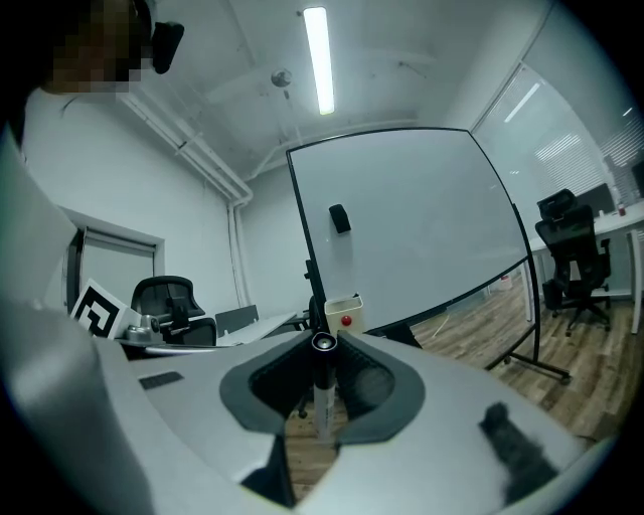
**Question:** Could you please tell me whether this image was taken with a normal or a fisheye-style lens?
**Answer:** A fisheye-style lens

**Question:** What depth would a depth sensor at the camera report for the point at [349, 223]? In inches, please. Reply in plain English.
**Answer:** 21.6 in, roughly.

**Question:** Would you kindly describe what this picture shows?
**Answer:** It shows a wide-angle view of an office with a whiteboard on a stand, black office chairs, desks and a wooden floor, with a gripper in the foreground and a person with a blurred face at the upper left.

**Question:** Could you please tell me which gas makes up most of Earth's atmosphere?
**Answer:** Nitrogen makes up most of Earth's atmosphere.

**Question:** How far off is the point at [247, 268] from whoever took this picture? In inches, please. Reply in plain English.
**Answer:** 96.7 in or so.

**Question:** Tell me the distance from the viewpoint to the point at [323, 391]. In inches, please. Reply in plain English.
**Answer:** The point at [323, 391] sits about 3.9 in away.

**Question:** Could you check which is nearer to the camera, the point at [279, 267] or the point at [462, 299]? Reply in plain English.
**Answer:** Should be the point at [462, 299].

